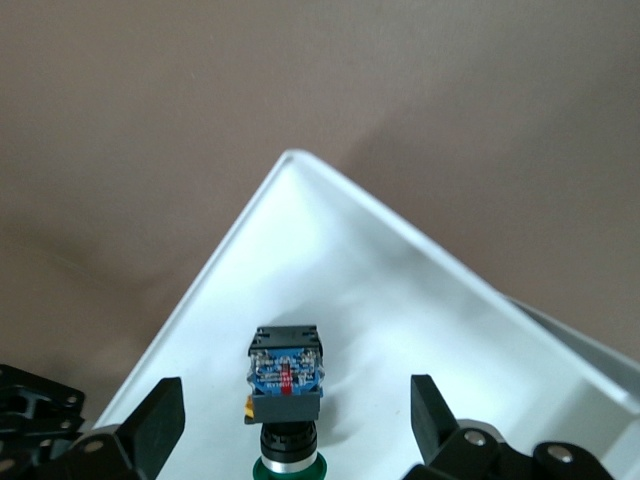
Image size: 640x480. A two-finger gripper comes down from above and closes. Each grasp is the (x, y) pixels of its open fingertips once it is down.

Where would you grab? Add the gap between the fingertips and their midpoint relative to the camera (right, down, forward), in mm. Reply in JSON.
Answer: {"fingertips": [[238, 367], [339, 365]], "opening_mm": 68, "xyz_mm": [-22, 84, 259]}

